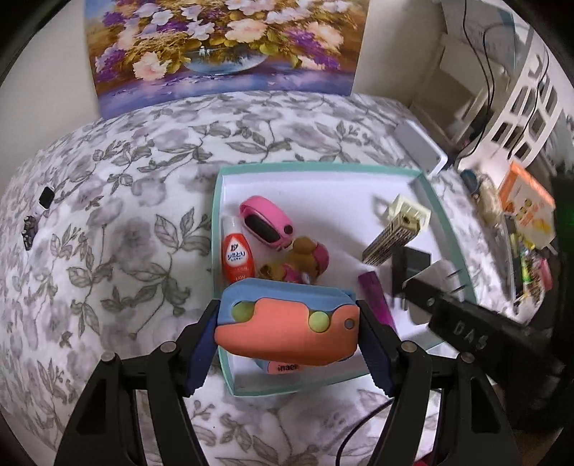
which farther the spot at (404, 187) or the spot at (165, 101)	spot at (165, 101)
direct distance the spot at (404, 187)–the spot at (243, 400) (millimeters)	341
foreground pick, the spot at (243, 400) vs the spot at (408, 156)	spot at (243, 400)
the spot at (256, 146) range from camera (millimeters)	294
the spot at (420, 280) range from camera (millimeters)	143
